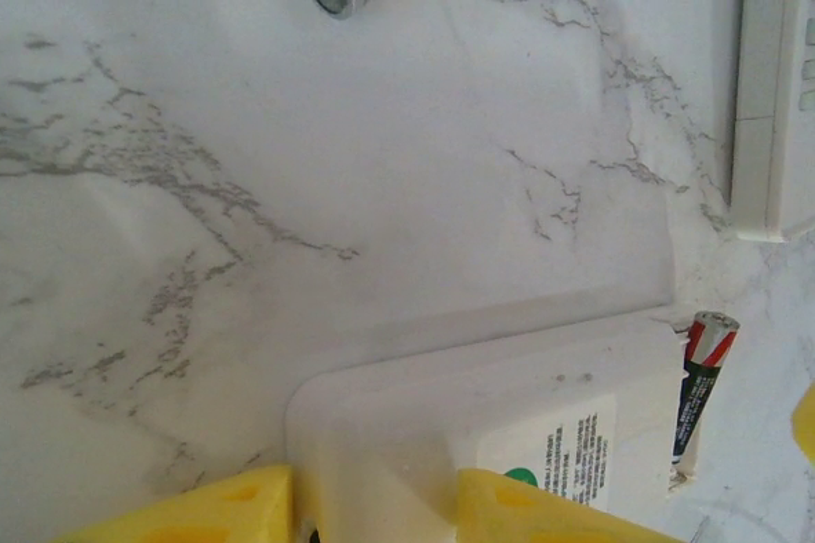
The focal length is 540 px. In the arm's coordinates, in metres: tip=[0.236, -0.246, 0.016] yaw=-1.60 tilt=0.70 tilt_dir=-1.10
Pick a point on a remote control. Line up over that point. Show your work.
Remote control: at (484, 415)
Going straight down, the gripper lands at: (377, 496)
Gap right in the picture ≈ 0.015 m
Gap up in the picture ≈ 0.014 m
Picture right, in the arm's axes = (cos(yaw), sin(yaw)) = (cos(-1.60), sin(-1.60)) = (-0.029, -1.000)
Picture up, in the arm's axes = (-sin(yaw), cos(yaw)) = (1.000, -0.029)
Move = gap right * picture right + gap up * picture up = 0.015 * (-0.029, -1.000) + 0.014 * (1.000, -0.029) = (0.014, -0.015) m
New position = tip + move = (0.236, -0.246) + (0.014, -0.015) = (0.250, -0.261) m
Distance to move = sqrt(0.014^2 + (-0.015)^2) = 0.021 m
Lined up already (within 0.02 m)? 0.021 >= 0.02, so no
